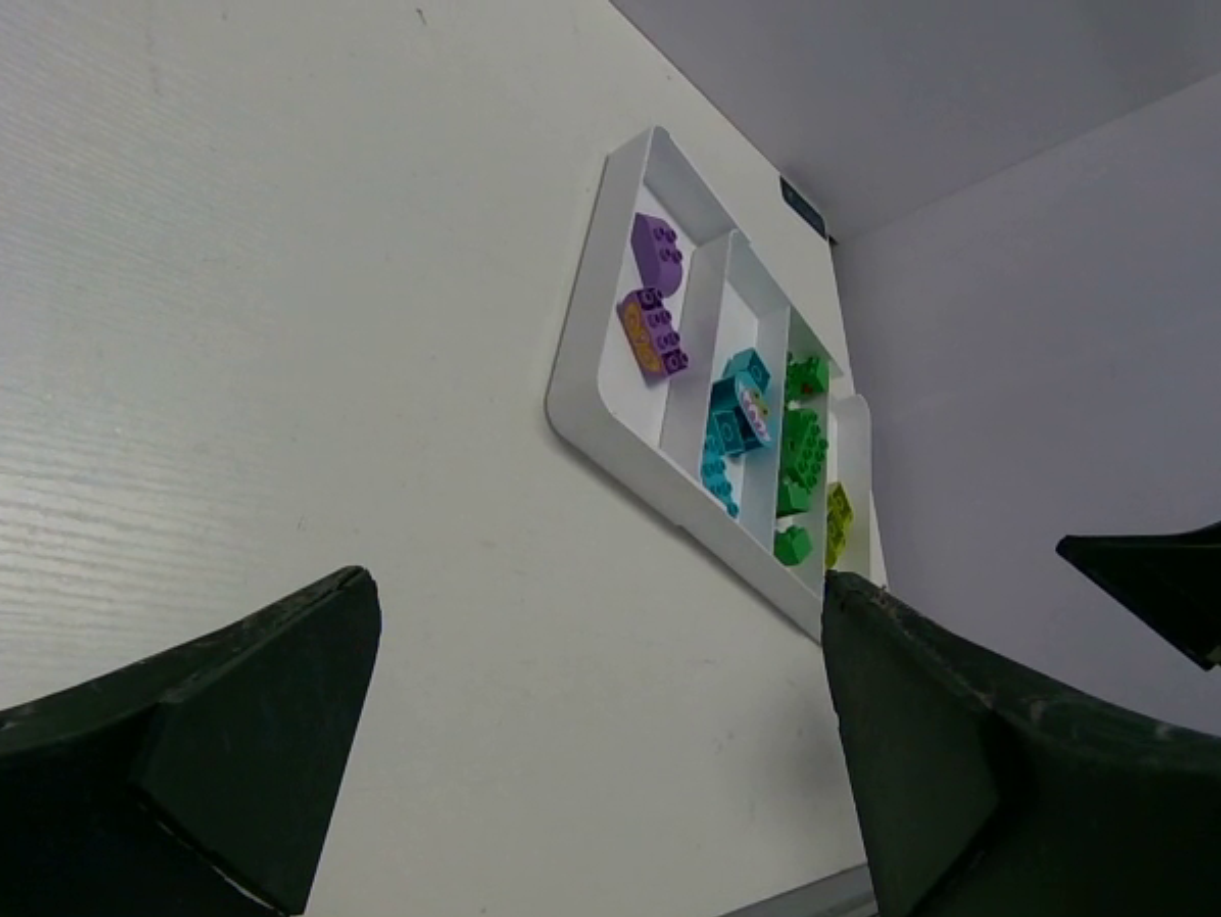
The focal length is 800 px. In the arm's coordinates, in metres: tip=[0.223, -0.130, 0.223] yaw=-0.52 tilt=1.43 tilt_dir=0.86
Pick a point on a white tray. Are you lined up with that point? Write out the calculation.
White tray: at (652, 413)
Where the gripper would land if lowered vertically: (117, 714)
Error right in the image ≈ 0.278 m
Error up in the image ≈ 0.245 m
Image right, in the arm's axes = (cos(yaw), sin(yaw)) = (cos(-0.52), sin(-0.52)) = (0.868, -0.497)
Image up, in the arm's axes = (-sin(yaw), cos(yaw)) = (0.497, 0.868)
Move = error right × image right + error up × image up = 0.278 × (0.868, -0.497) + 0.245 × (0.497, 0.868) = (0.363, 0.074) m
Goal = tip + move = (0.223, -0.130) + (0.363, 0.074) = (0.586, -0.056) m
Length of the move = √(0.363² + 0.074²) = 0.370 m
Lined up (within 0.02 m)? 0.370 ≥ 0.02, so no
